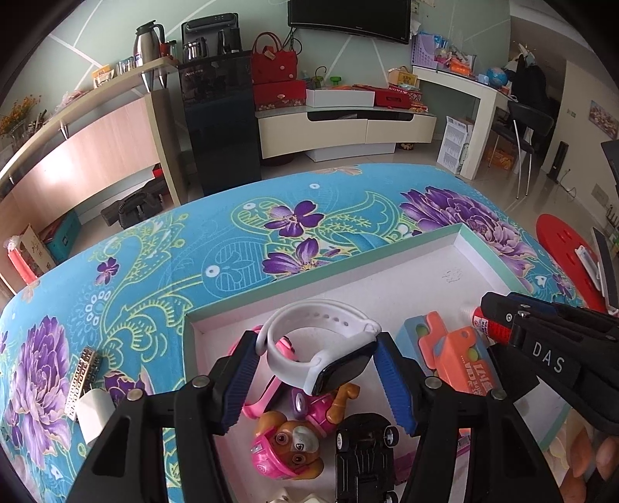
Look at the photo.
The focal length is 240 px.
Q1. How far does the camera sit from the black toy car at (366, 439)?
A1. 107 mm

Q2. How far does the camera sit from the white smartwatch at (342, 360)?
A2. 98 mm

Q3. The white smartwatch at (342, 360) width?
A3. 54 mm

